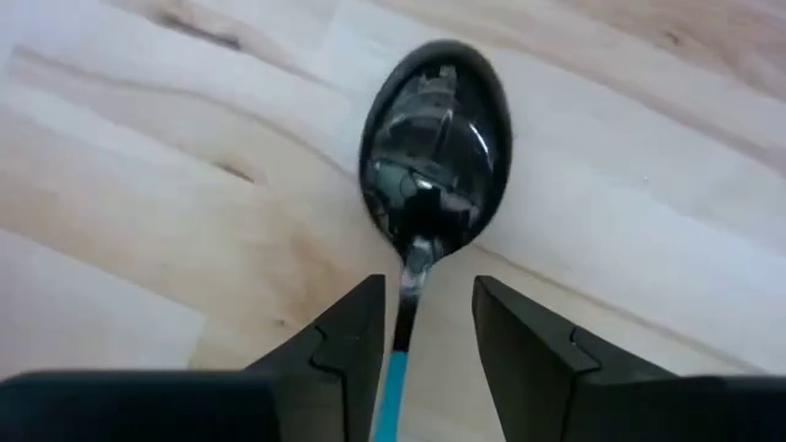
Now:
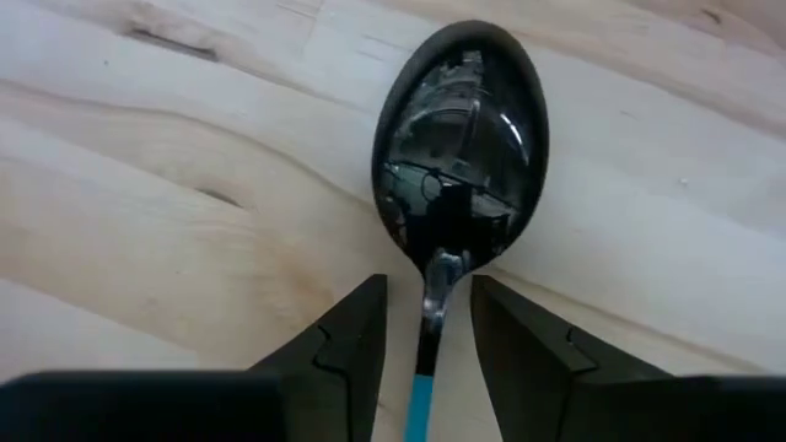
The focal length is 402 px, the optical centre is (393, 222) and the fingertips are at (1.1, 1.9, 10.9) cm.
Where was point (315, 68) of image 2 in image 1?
[324, 60]
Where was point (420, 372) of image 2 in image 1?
[397, 348]
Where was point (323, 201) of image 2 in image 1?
[326, 178]
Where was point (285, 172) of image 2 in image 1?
[294, 151]
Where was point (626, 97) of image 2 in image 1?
[594, 100]
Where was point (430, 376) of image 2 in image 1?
[405, 351]
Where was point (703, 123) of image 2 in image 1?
[661, 127]
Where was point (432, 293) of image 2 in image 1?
[410, 273]
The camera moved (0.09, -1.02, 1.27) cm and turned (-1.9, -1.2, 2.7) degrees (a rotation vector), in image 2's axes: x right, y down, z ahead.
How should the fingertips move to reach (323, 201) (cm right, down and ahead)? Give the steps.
In image 1: (326, 178)
Lens distortion: small
With the camera's turn undone = (326, 178) rotated by (1.9, 1.2, -2.7) degrees = (332, 168)
Parallax in y = 168 − 201 = -33 px
Pixels from centre = 168 − 222 = -54 px
Depth = (focal length × move down − pixels from centre × move ahead) ÷ parallax = (402 × (-1.02) − (-54) × 1.27) ÷ (-33) = (-410.04 − (-68.58)) ÷ (-33) = -341.46 ÷ (-33) = 10.3 cm
Right of the camera = (x − centre x) × depth ÷ focal length = (323 − 393) × 10.3 ÷ 402 = -1.8 cm
Down from the camera = (y − centre y) × depth ÷ focal length = (201 − 222) × 10.3 ÷ 402 = -0.5 cm
From the fingertips = (right, down, depth) − fingertips = (-1.8, -0.5, 10.3) − (1.1, 1.9, 10.9) = (-2.9, -2.4, -0.6) cm
Between the fingers? no
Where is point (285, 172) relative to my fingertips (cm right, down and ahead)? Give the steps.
In image 1: (294, 151)
Lens distortion: small
With the camera's turn undone = (294, 151) rotated by (1.9, 1.2, -2.7) degrees = (299, 142)
Parallax in y = 142 − 172 = -30 px
Pixels from centre = 142 − 222 = -80 px
Depth = (focal length × move down − pixels from centre × move ahead) ÷ parallax = (402 × (-1.02) − (-80) × 1.27) ÷ (-30) = (-410.04 − (-101.6)) ÷ (-30) = -308.44 ÷ (-30) = 10.3 cm
Right of the camera = (x − centre x) × depth ÷ focal length = (285 − 393) × 10.3 ÷ 402 = -2.8 cm
Down from the camera = (y − centre y) × depth ÷ focal length = (172 − 222) × 10.3 ÷ 402 = -1.3 cm
From the fingertips = (right, down, depth) − fingertips = (-2.8, -1.3, 10.3) − (1.1, 1.9, 10.9) = (-3.9, -3.2, -0.6) cm
Between the fingers? no
